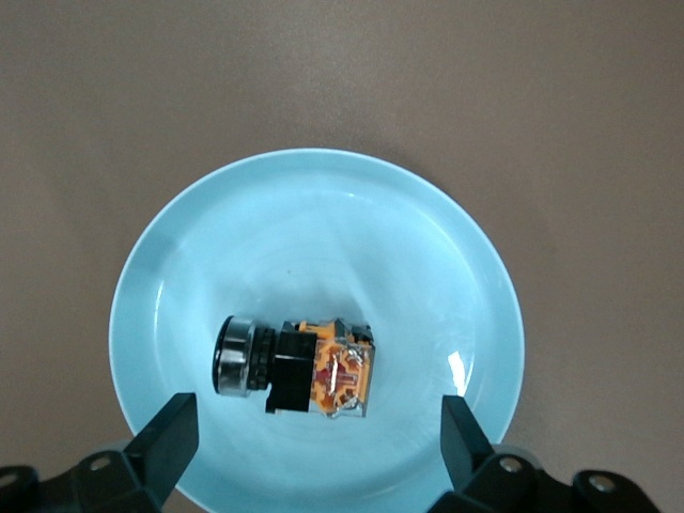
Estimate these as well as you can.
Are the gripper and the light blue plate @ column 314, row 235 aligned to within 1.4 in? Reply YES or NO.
NO.
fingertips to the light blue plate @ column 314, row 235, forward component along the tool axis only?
About 3.7 cm.
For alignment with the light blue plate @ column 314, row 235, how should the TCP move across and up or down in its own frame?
Left 0.4 cm; up 7.1 cm.
